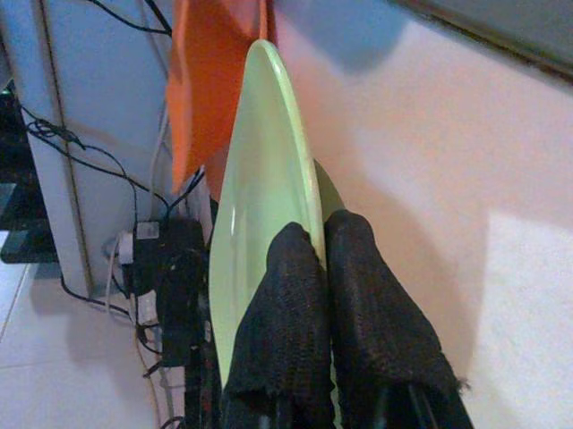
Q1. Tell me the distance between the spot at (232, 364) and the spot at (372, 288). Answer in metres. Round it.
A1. Approx. 0.03m.

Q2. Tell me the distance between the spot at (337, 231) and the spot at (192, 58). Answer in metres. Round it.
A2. Approx. 0.23m.

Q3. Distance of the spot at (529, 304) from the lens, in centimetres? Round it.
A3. Approx. 9cm.

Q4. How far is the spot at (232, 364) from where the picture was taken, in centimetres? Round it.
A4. Approx. 7cm.

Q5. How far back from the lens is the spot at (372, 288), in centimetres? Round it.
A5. Approx. 7cm.

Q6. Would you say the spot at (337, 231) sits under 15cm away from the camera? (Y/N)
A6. Y.

